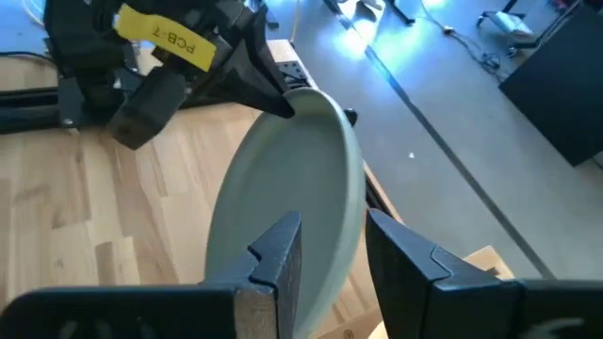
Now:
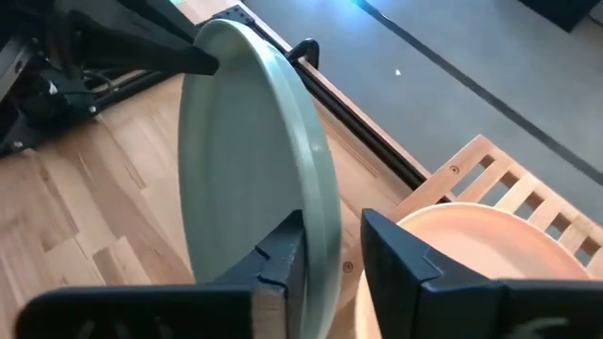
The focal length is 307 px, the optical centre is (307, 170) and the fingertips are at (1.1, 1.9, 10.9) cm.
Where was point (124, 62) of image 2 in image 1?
[233, 98]
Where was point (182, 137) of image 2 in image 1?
[235, 160]
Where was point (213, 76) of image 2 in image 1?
[285, 121]
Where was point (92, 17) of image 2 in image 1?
[237, 70]
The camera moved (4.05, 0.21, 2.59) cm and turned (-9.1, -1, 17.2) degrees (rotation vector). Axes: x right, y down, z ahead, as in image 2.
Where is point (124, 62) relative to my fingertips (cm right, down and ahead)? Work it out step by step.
Match in image 1: (233, 98)
Lens distortion: small
Without the rotation = (233, 98) rotated by (9.1, 1, -17.2) degrees = (209, 71)
Parallax in x = 209 - 124 = 85 px
Pixels from centre = 209 - 307 = -98 px
Depth = (focal length * move right - pixels from centre * move ahead) / parallax = (307 * 4.05 - (-98) * 2.59) / 85 = (1243.35 - (-253.82)) / 85 = 1497.17 / 85 = 17.6 cm
Right of the camera: about -10.7 cm
Down from the camera: about -6.2 cm
From the fingertips = (right, down, depth) - fingertips = (-10.7, -6.2, 17.6) - (1.1, 1.9, 10.9) = (-11.8, -8.1, 6.7) cm
Between the fingers? no
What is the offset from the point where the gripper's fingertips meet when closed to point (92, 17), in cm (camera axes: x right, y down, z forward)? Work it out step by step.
Match in image 1: (237, 70)
Lens distortion: small
Without the rotation = (237, 70) rotated by (9.1, 1, -17.2) degrees = (203, 41)
Parallax in x = 203 - 92 = 111 px
Pixels from centre = 203 - 307 = -104 px
Depth = (focal length * move right - pixels from centre * move ahead) / parallax = (307 * 4.05 - (-104) * 2.59) / 111 = (1243.35 - (-269.36)) / 111 = 1512.71 / 111 = 13.6 cm
Right of the camera: about -9.7 cm
Down from the camera: about -6.9 cm
From the fingertips = (right, down, depth) - fingertips = (-9.7, -6.9, 13.6) - (1.1, 1.9, 10.9) = (-10.8, -8.8, 2.7) cm
Between the fingers? no
